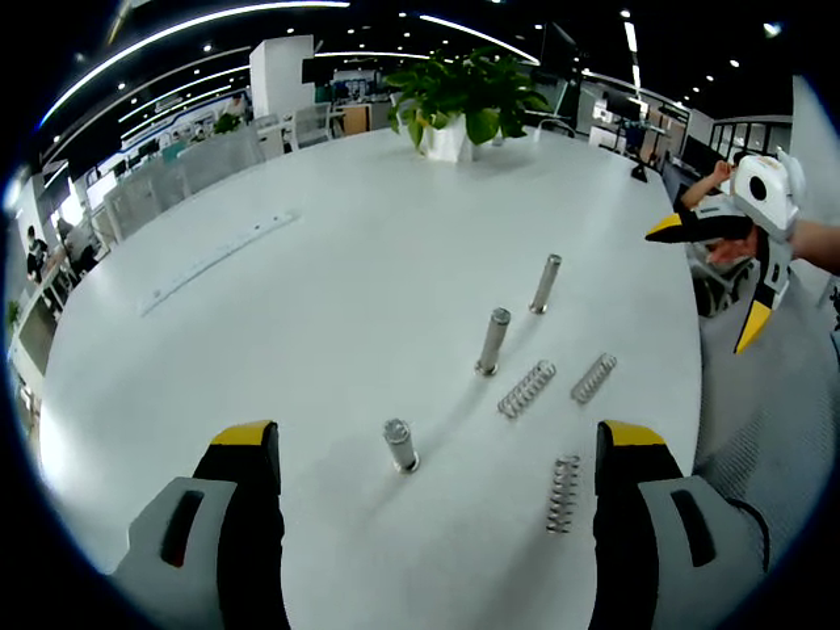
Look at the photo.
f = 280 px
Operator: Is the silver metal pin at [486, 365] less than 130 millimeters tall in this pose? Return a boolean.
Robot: True
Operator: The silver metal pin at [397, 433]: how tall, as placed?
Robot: 58 millimeters.
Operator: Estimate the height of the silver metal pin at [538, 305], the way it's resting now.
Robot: 57 millimeters.
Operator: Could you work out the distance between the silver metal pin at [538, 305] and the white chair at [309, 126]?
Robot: 3127 millimeters.
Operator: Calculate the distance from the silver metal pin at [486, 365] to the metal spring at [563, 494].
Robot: 107 millimeters.
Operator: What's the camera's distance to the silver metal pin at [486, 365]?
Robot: 192 millimeters.
